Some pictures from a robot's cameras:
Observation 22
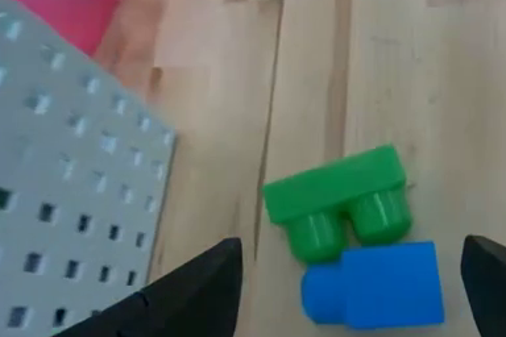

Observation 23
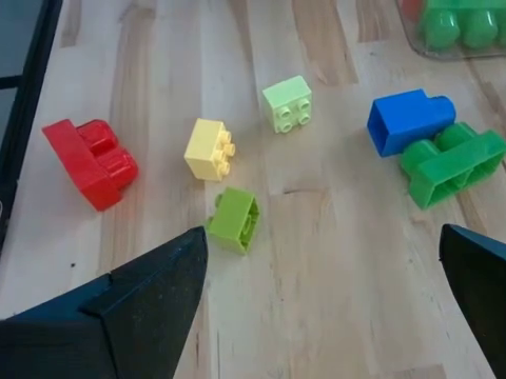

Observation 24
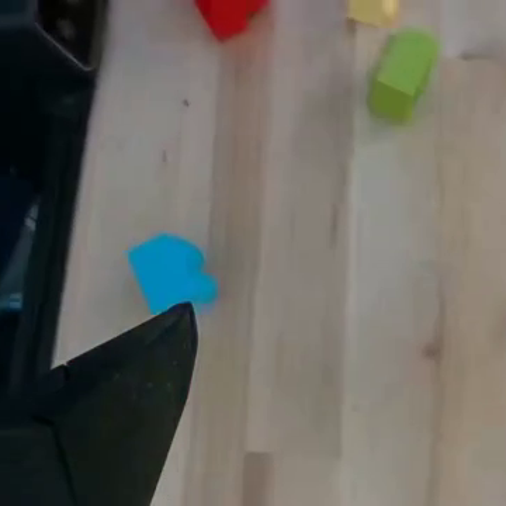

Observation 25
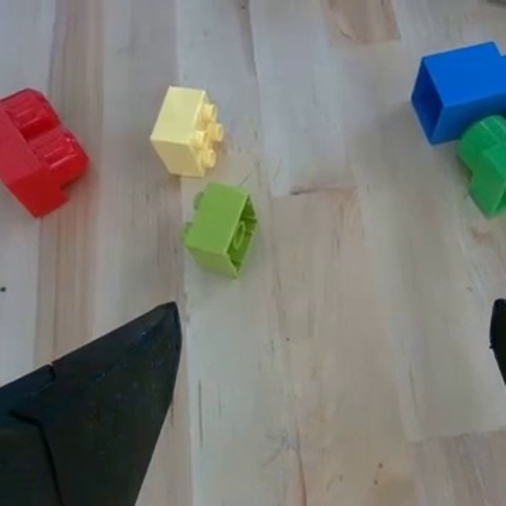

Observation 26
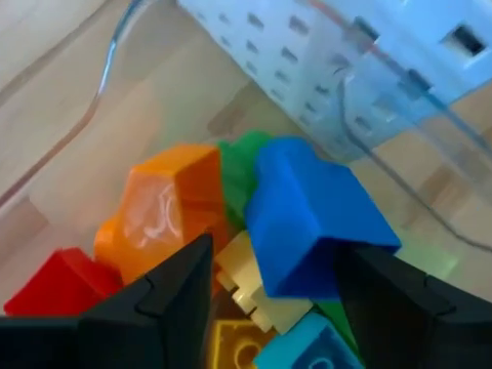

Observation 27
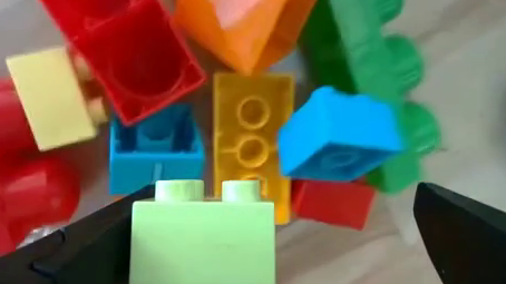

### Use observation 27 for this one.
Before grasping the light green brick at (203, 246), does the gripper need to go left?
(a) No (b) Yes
(b)

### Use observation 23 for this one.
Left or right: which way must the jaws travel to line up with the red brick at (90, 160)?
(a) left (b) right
(a)

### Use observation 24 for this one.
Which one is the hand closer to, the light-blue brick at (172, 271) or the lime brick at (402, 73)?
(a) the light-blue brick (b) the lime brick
(a)

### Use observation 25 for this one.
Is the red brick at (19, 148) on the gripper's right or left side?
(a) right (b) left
(b)

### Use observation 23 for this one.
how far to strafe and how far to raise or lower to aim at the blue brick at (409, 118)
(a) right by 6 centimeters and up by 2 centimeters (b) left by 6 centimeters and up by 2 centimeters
(a)

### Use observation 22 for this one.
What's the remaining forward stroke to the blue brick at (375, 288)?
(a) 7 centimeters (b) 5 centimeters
(b)

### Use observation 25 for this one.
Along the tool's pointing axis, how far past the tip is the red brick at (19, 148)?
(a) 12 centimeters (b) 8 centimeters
(a)

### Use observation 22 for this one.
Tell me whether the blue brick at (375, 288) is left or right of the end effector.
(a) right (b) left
(a)

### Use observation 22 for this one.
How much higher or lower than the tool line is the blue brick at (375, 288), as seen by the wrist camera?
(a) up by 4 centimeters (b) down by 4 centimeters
(b)

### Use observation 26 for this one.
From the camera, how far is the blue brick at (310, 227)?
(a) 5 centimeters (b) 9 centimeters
(b)

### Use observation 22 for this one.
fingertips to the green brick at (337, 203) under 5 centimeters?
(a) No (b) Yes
(a)

